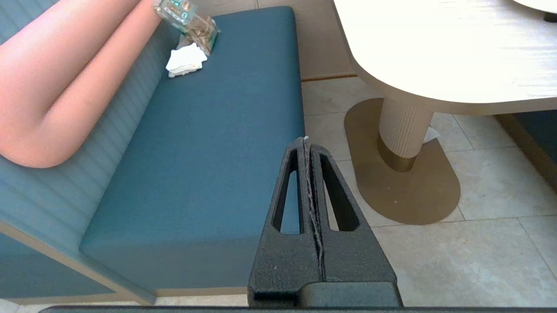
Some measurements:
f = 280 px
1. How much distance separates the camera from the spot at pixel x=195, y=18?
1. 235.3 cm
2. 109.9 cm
2
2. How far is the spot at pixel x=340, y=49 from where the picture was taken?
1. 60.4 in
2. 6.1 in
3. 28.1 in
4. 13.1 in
1
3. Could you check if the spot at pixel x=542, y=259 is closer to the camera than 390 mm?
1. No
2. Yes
1
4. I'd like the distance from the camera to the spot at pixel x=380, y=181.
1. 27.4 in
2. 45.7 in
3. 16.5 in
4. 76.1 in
2
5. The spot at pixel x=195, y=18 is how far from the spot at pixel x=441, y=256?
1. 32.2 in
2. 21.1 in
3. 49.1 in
3
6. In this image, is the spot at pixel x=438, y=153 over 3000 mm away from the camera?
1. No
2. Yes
1
